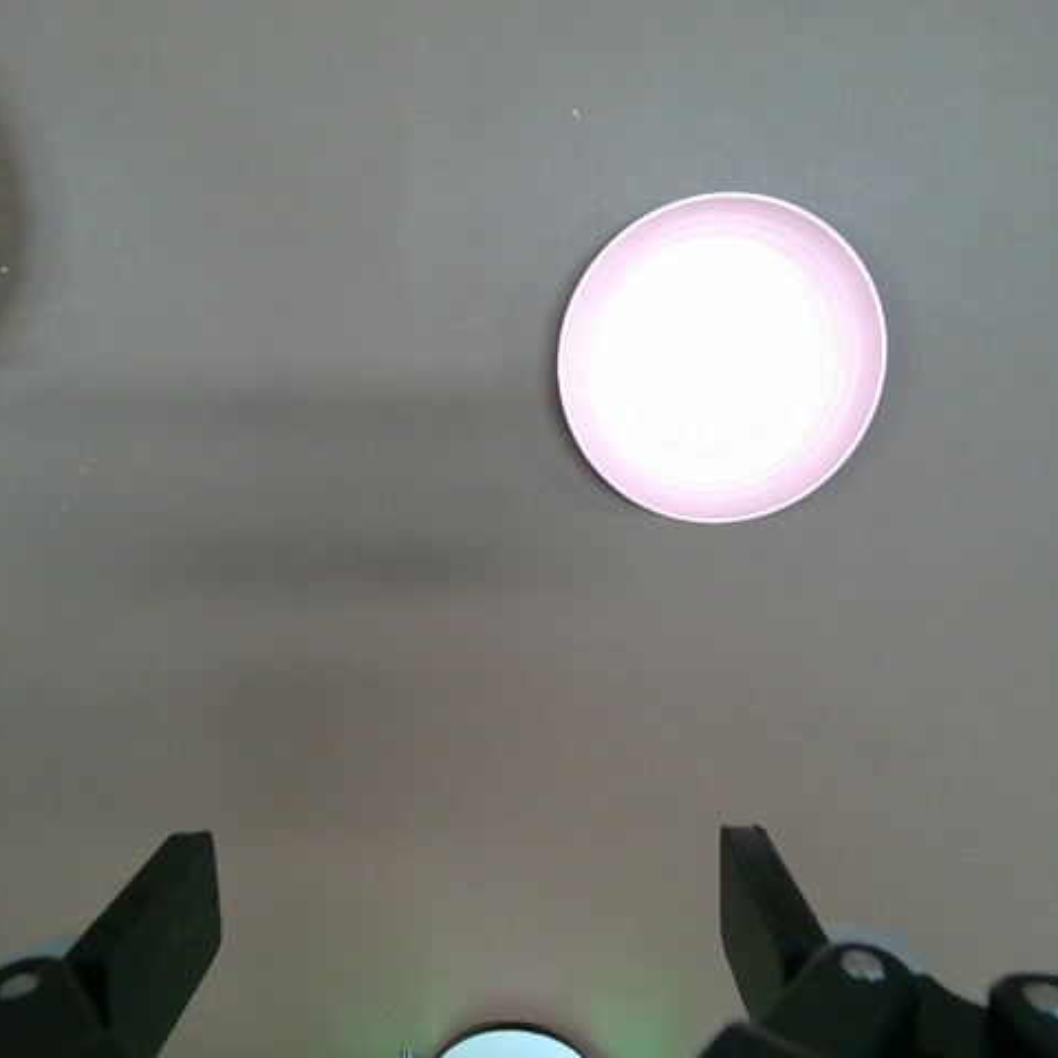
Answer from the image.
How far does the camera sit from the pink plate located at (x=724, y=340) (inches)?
about 20.6 in
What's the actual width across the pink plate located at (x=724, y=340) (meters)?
about 0.197 m
